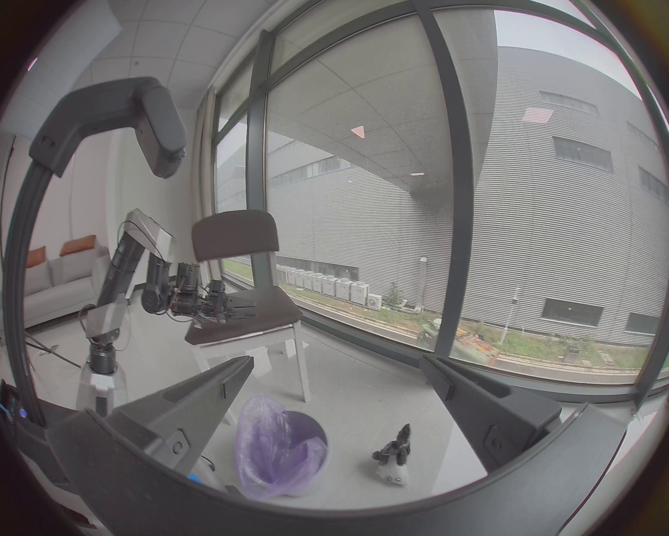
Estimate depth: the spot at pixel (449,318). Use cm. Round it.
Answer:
Approx. 58 cm
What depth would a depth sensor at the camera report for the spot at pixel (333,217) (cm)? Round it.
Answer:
Approx. 102 cm
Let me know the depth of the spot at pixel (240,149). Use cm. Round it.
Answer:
Approx. 152 cm
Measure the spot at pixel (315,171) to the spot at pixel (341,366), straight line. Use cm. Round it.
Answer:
Approx. 112 cm
